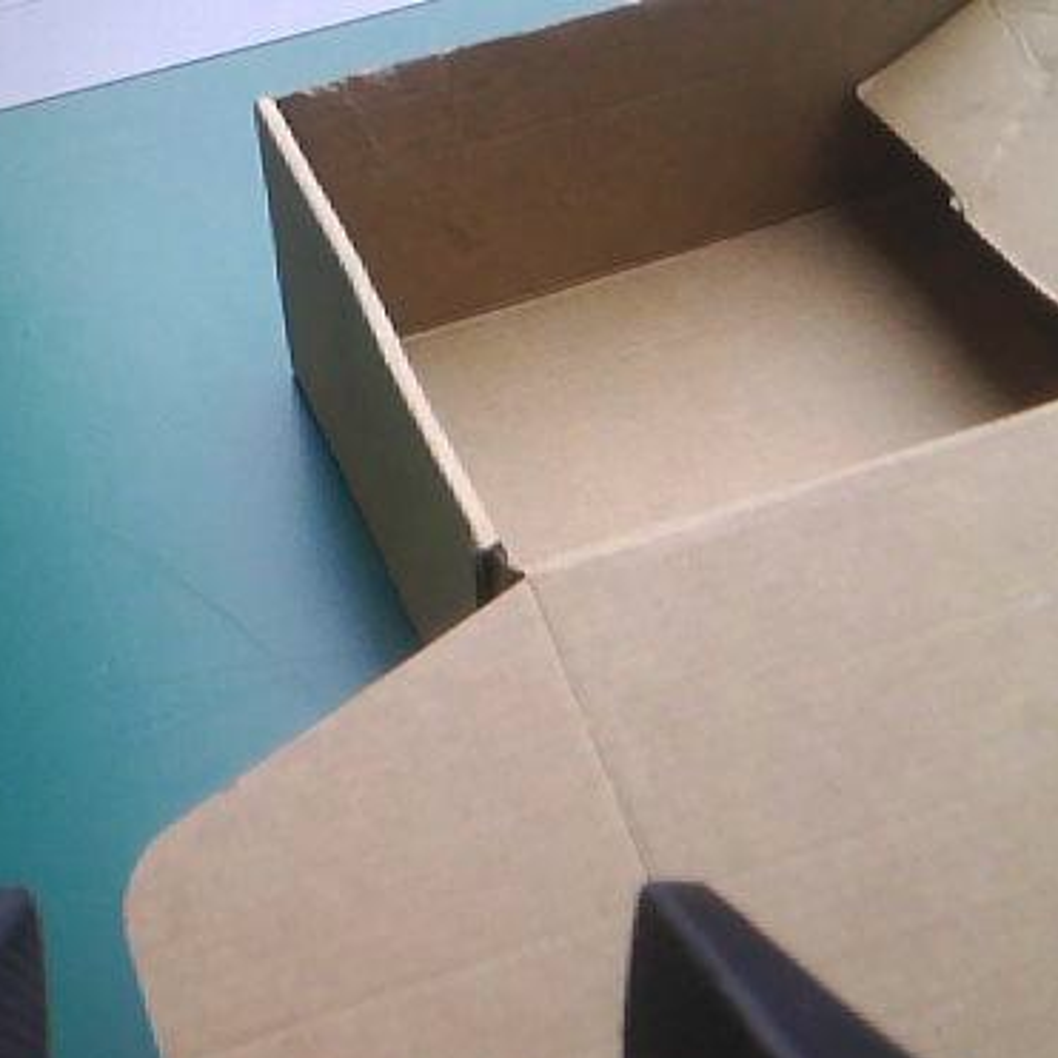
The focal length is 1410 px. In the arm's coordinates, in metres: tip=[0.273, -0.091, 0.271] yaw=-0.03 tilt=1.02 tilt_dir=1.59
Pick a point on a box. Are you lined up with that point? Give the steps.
Box: at (951, 386)
Going straight down, the gripper lands: below the picture
Gap right in the picture ≈ 0.167 m
Gap up in the picture ≈ 0.253 m
Picture right, in the arm's axes = (cos(yaw), sin(yaw)) = (cos(-0.03), sin(-0.03)) = (1.000, -0.030)
Picture up, in the arm's axes = (-sin(yaw), cos(yaw)) = (0.030, 1.000)
Move = gap right × picture right + gap up × picture up = 0.167 × (1.000, -0.030) + 0.253 × (0.030, 1.000) = (0.175, 0.248) m
Target = tip + move = (0.273, -0.091) + (0.175, 0.248) = (0.448, 0.157) m
Distance to move = √(0.175² + 0.248²) = 0.304 m
Lined up (within 0.02 m)? 0.304 ≥ 0.02, so no
